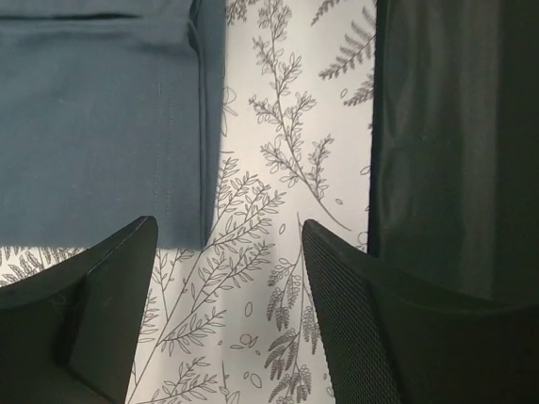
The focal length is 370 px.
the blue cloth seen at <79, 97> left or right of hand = left
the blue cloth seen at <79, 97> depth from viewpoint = 20 centimeters
